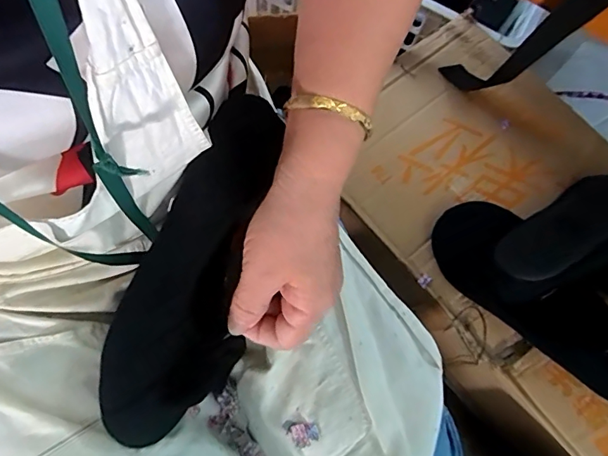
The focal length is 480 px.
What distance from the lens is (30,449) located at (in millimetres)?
324

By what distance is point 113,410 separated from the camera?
0.306 meters

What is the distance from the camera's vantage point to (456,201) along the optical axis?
56.9cm

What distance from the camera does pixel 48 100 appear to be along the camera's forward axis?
0.204 m

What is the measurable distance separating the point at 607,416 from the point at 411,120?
0.386 m

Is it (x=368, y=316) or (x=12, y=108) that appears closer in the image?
(x=12, y=108)

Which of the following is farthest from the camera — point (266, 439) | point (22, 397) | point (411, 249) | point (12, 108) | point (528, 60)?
point (411, 249)

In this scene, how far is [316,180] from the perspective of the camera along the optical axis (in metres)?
0.282

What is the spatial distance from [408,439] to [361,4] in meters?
0.288

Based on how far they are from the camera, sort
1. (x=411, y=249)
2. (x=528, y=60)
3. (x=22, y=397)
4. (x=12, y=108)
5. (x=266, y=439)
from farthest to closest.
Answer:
(x=411, y=249) → (x=528, y=60) → (x=266, y=439) → (x=22, y=397) → (x=12, y=108)

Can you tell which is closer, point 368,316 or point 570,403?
point 368,316

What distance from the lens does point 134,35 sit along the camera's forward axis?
0.597 feet

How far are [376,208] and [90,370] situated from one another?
360mm

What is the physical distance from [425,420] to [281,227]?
0.181 meters

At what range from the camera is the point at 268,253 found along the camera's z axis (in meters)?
0.284

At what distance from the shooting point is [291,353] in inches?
14.51

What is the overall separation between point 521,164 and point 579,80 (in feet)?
1.697

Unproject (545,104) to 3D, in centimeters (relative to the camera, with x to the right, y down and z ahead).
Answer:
(30.3, -15.7, 62.9)

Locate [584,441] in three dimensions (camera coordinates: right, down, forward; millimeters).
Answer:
(291, 222, 531)

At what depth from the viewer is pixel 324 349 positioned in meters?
0.363

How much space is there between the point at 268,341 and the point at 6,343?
7.72 inches

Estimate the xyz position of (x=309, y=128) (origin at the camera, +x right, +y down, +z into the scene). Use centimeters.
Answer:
(0.2, -6.0, 28.5)

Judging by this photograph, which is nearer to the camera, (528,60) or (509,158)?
(528,60)
